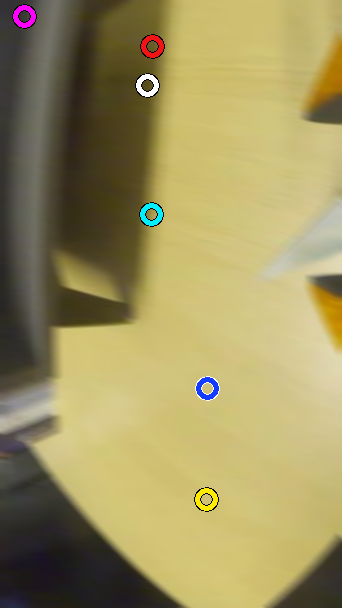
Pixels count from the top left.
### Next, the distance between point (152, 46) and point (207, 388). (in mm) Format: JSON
{"result_mm": 289}

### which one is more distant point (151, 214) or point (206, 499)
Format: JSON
{"result": "point (206, 499)"}

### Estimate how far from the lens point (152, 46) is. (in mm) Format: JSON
{"result_mm": 252}

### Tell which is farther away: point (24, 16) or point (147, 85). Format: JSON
{"result": "point (147, 85)"}

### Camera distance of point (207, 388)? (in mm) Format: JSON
{"result_mm": 304}

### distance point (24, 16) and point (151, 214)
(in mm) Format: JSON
{"result_mm": 201}

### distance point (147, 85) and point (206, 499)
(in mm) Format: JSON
{"result_mm": 393}

